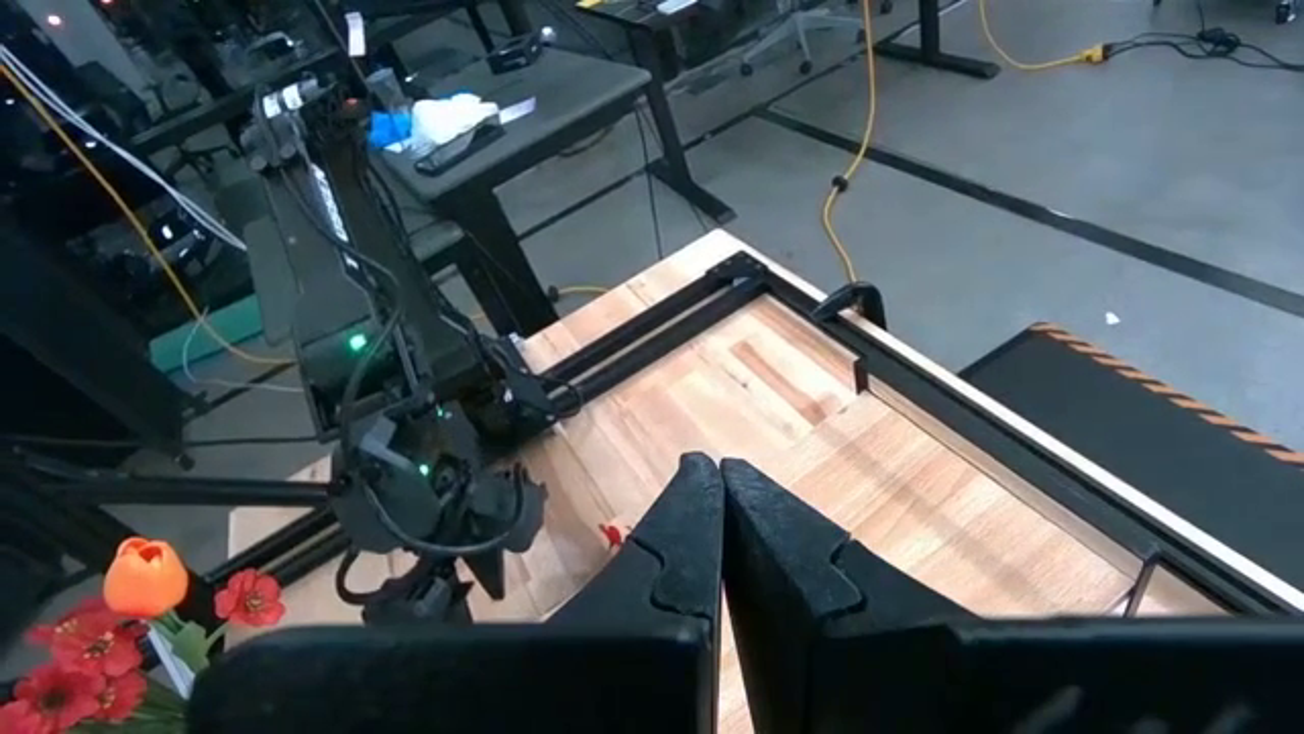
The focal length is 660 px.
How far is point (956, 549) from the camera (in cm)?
37.4
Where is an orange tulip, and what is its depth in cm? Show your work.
Location: (147, 580)
Edges: (140, 617), (153, 541)
Apparent size = √((153 - 140)² + (617 - 541)²) = 77 px
True size ≈ 4.0 cm
Depth = focal length × true size / apparent size = 660 × 4.0 / 77 = 34.3 cm
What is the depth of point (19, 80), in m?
2.154
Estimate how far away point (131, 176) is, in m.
2.754
